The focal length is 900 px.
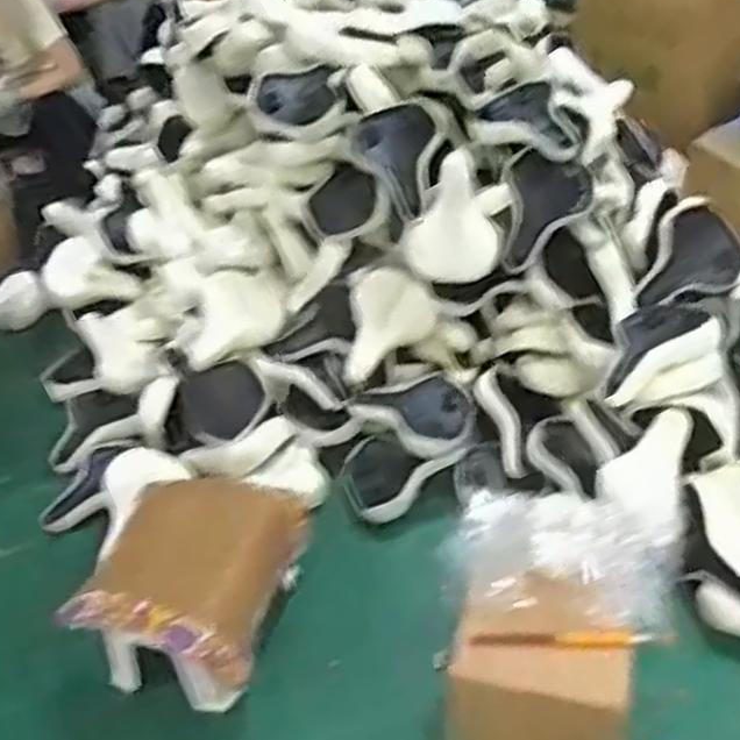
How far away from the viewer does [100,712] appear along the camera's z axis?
159.2 centimetres

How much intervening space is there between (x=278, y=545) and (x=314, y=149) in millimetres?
868

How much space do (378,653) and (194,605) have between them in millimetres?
345

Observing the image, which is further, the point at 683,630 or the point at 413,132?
the point at 413,132

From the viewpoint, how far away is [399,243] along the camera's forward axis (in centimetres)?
196.8

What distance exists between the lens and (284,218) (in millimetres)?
2096

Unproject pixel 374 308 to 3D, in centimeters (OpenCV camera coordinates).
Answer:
(0.9, -13.8, 204.4)

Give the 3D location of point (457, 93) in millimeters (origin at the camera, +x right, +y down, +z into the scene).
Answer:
(188, -591, 1949)

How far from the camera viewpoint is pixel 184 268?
6.788ft

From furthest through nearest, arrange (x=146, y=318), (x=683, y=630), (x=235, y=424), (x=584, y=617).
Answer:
(x=146, y=318) > (x=235, y=424) > (x=683, y=630) > (x=584, y=617)

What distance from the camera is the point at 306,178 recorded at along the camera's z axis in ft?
6.623

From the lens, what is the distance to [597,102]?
2.147 m

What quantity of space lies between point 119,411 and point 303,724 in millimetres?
894

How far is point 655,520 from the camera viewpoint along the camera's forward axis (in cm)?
164.2

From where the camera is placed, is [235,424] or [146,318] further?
[146,318]

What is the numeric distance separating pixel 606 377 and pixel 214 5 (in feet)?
4.736

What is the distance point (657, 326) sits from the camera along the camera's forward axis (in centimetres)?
172.1

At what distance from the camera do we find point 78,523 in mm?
1840

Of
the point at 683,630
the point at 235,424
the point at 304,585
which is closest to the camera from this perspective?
the point at 683,630

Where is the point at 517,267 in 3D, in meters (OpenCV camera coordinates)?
(0.309, -0.216, 1.900)

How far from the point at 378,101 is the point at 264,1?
0.544 m

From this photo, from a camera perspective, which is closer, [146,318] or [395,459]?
[395,459]

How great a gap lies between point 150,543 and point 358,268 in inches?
30.21
